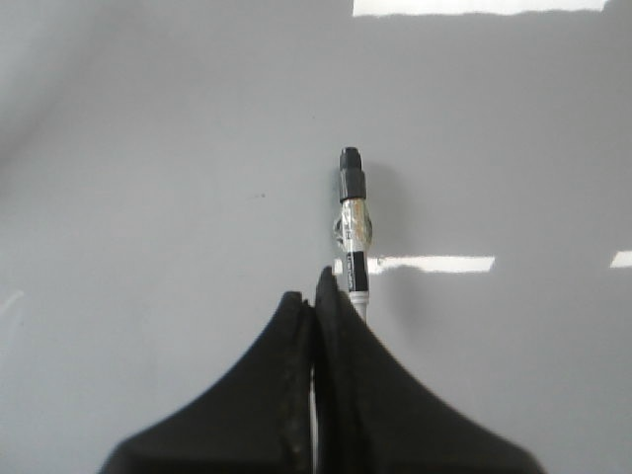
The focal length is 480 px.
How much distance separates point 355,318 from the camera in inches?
4.12

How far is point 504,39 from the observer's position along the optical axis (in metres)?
0.41

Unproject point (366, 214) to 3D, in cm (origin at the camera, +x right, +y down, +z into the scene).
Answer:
(3.8, 0.0, 36.4)

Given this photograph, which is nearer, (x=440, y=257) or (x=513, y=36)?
(x=440, y=257)

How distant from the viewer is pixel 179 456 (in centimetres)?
5.3

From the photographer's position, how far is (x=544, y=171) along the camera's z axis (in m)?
0.39

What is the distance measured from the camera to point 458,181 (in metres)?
0.39

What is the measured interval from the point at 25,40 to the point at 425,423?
17.50 inches

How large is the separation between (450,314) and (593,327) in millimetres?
108

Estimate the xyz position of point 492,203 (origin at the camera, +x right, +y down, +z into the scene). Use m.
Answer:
(0.138, -0.009, 0.384)

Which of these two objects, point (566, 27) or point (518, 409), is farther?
point (566, 27)

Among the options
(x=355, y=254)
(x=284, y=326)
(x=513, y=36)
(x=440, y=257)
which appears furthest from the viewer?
(x=513, y=36)

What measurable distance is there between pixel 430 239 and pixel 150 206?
21.8cm

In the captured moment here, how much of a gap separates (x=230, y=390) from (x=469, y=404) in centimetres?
32.5

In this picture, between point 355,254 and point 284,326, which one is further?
point 355,254

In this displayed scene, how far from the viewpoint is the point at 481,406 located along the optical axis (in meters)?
0.35

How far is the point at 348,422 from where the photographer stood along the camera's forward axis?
7.1 centimetres

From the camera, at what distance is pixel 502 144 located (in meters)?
0.39

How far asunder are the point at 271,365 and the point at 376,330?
11.41 inches

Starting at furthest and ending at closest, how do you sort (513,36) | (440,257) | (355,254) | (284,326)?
(513,36)
(440,257)
(355,254)
(284,326)

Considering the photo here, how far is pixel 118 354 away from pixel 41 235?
10.7 cm

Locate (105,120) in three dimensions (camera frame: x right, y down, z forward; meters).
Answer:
(-0.167, -0.074, 0.385)

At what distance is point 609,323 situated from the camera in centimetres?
36.9
